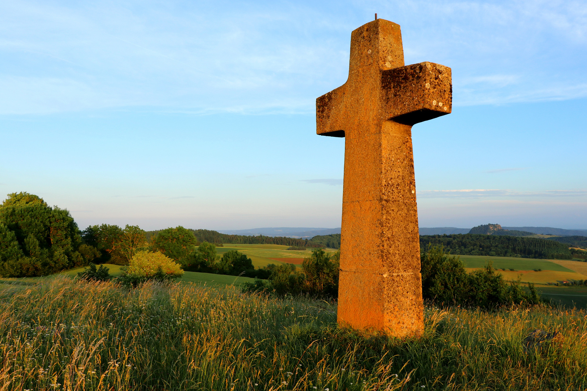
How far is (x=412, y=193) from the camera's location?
4738 millimetres

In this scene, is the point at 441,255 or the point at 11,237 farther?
the point at 11,237

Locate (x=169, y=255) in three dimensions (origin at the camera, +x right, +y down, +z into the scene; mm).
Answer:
(-15061, 7343, 42812)

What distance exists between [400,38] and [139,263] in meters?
21.6

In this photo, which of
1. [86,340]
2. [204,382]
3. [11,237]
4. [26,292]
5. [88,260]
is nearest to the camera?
[204,382]

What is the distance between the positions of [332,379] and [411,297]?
80.0 inches

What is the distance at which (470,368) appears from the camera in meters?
3.60

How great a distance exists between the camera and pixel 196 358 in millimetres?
3436

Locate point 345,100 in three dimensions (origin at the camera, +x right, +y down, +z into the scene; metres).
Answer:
(0.79, -1.45, 5.36)

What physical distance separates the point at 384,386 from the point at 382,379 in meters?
0.08

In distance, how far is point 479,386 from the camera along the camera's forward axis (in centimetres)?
332

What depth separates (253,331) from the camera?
4840mm

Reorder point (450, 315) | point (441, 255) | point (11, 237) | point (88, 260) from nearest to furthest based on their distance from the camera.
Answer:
point (450, 315) < point (441, 255) < point (11, 237) < point (88, 260)

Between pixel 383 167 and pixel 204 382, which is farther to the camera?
pixel 383 167

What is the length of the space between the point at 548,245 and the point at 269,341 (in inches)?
2282

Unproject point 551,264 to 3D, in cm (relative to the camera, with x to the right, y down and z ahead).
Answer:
(2721, 725, 3712)

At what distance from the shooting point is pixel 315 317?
18.2ft

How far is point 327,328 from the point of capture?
4.55 m

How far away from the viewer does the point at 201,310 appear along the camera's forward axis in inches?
238

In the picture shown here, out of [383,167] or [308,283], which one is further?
[308,283]

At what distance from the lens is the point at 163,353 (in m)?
3.90

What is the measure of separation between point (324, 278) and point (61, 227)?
26.2m

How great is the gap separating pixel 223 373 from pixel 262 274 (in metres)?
32.0
